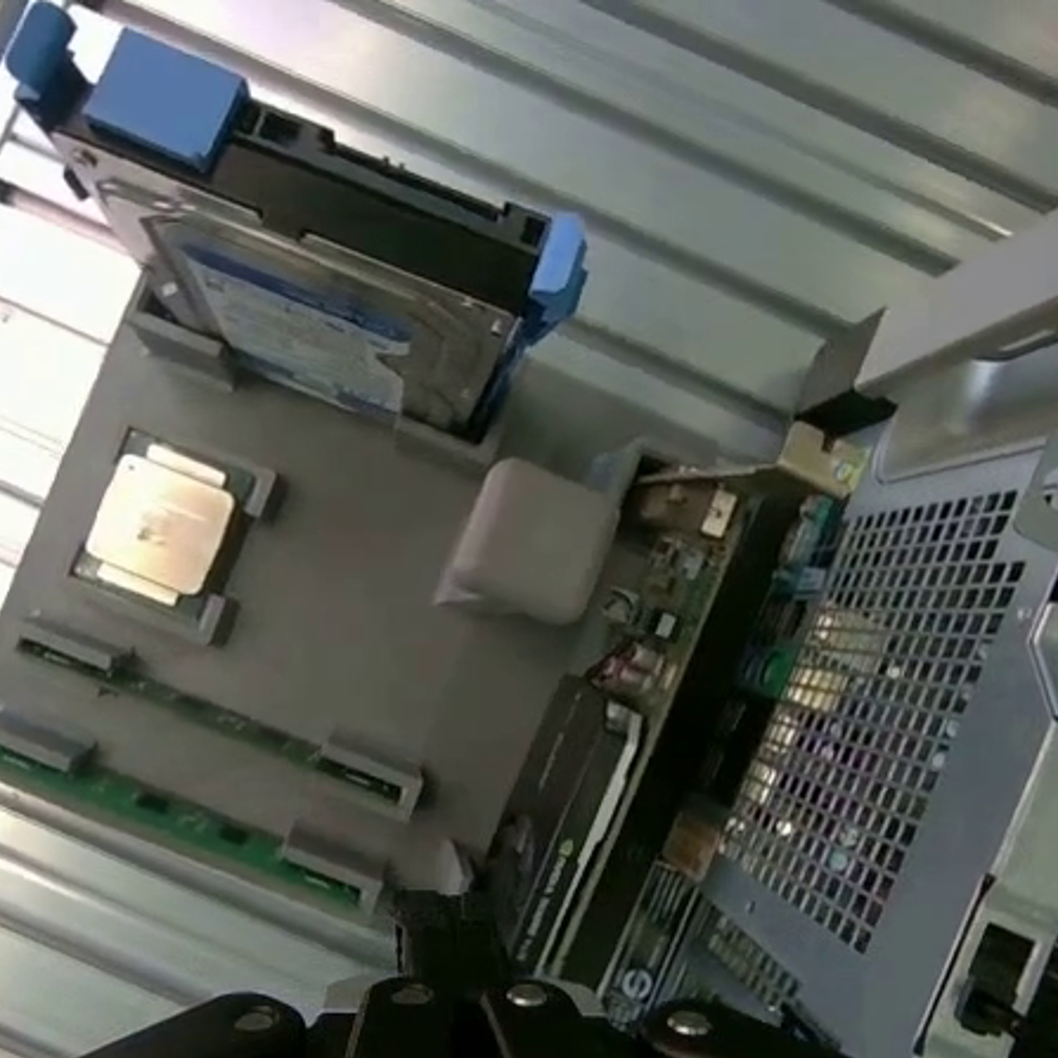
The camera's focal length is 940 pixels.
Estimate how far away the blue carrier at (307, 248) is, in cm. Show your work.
Physical size ≈ 10.9 cm
Endpoints: (47, 137), (530, 343)
Size in the image = √((530 − 47)² + (343 − 137)²) = 525 px
Depth = focal length × physical size ÷ size in the image = 940 × 10.9 ÷ 525 = 19.5 cm
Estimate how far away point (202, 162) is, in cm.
18.1
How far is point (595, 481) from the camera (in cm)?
32.2
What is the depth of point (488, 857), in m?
0.303
